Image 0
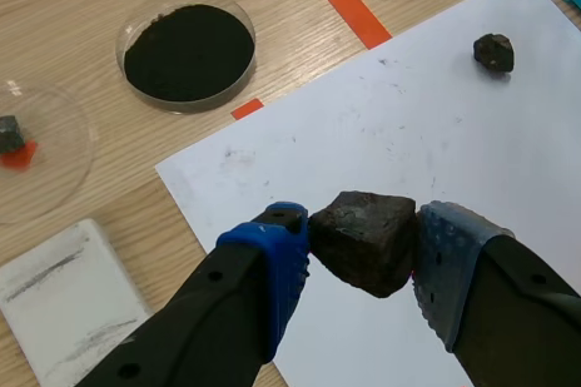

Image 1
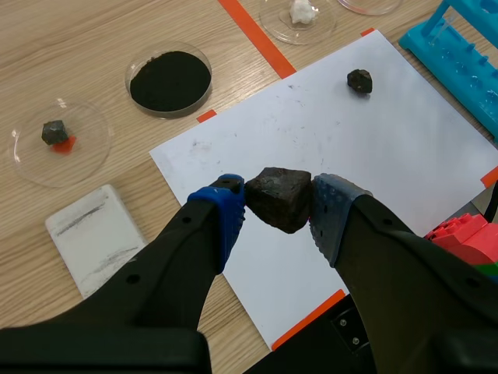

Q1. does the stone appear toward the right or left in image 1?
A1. left

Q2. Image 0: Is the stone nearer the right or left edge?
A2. left

